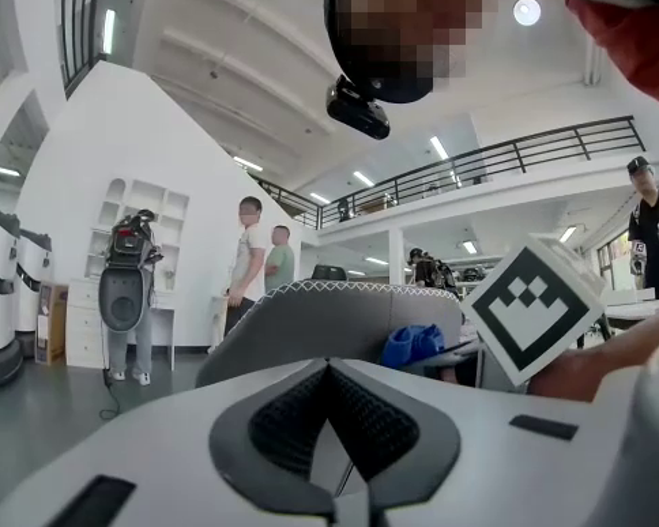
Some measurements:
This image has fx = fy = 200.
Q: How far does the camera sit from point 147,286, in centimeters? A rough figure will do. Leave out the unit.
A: 118
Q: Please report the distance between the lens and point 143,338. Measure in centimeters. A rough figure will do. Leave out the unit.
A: 118
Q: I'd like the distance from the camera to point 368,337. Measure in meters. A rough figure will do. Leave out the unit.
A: 0.21
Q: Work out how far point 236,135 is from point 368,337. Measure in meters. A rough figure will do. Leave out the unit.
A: 6.92
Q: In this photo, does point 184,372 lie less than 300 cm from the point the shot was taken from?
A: Yep.
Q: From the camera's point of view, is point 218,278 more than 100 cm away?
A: Yep.
